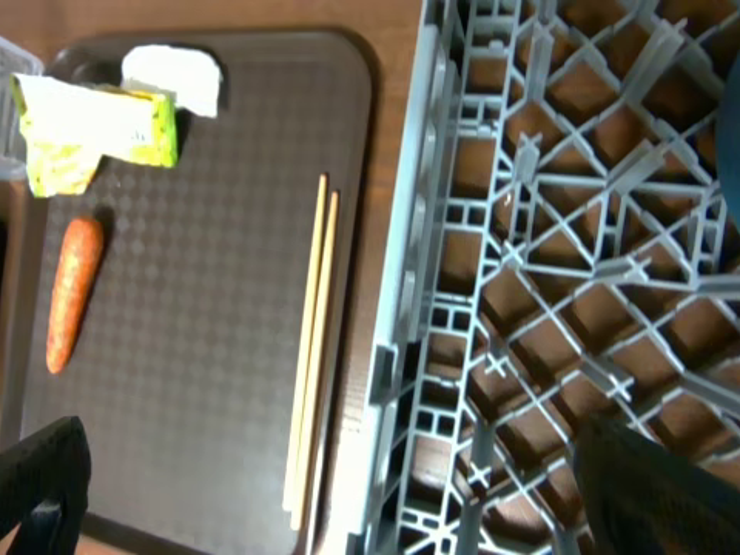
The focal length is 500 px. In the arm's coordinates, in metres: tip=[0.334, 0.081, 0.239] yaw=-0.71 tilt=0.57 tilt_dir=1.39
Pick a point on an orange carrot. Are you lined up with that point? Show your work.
Orange carrot: pixel (84, 236)
Going straight down, the gripper lands at: (454, 350)
Gap right in the image ≈ -0.284 m
Gap up in the image ≈ 0.082 m
Image right, in the arm's axes = (cos(yaw), sin(yaw)) = (cos(-0.71), sin(-0.71)) = (0.758, -0.652)
Image up, in the arm's axes = (-sin(yaw), cos(yaw)) = (0.652, 0.758)
Move = gap right × image right + gap up × image up = -0.284 × (0.758, -0.652) + 0.082 × (0.652, 0.758) = (-0.162, 0.247) m
Target = tip + move = (0.334, 0.081) + (-0.162, 0.247) = (0.172, 0.328) m
Length of the move = √((-0.162)² + 0.247²) = 0.295 m
Lined up (within 0.02 m)? 0.295 ≥ 0.02, so no
